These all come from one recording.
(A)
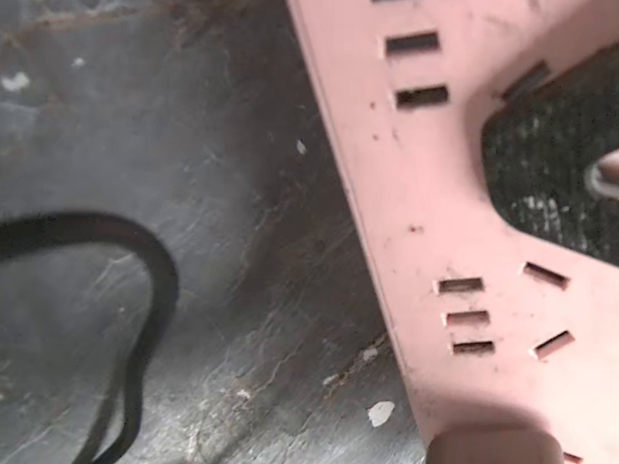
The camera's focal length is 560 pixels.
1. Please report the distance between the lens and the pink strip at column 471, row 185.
80 mm
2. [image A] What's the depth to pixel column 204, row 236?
128 mm
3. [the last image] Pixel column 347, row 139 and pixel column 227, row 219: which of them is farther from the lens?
Pixel column 227, row 219
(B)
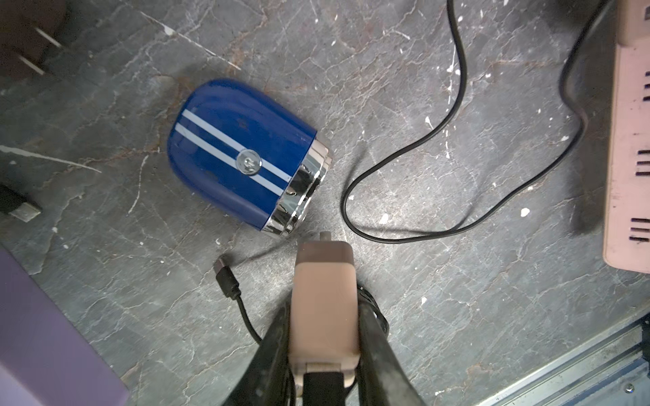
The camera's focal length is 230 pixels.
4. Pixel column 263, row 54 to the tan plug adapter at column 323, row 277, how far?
109 mm
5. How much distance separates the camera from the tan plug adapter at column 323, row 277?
93 mm
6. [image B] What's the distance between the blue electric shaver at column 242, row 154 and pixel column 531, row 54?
185 mm
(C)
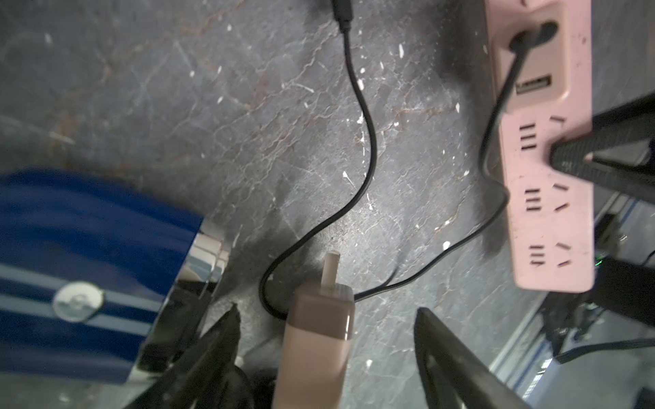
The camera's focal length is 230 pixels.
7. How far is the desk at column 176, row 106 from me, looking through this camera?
93 mm
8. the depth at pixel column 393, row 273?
157 mm
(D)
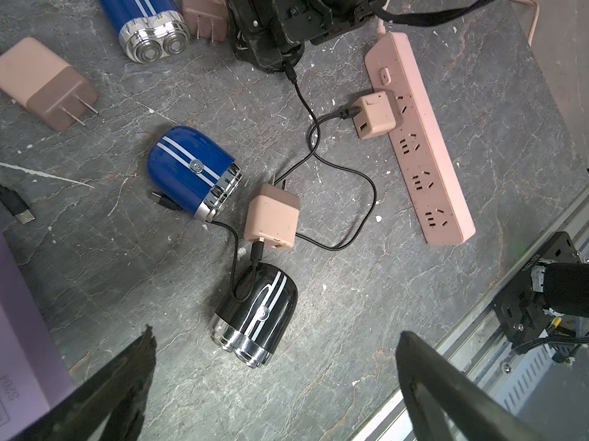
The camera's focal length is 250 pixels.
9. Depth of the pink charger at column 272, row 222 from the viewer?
200 mm
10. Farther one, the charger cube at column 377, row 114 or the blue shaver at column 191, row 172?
The charger cube
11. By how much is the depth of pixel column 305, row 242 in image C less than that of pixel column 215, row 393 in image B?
34 mm
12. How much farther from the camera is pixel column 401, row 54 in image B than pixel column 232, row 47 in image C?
32 mm
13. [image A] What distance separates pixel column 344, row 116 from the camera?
81 mm
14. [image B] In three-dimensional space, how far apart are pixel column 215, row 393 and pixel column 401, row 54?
242 mm
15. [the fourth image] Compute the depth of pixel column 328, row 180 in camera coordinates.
267 mm
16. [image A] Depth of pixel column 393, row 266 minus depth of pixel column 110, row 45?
-29 mm
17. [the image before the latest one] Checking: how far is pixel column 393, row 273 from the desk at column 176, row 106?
150 mm
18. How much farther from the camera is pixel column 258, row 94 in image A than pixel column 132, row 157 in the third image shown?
38 mm
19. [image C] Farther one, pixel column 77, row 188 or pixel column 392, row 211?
Pixel column 392, row 211
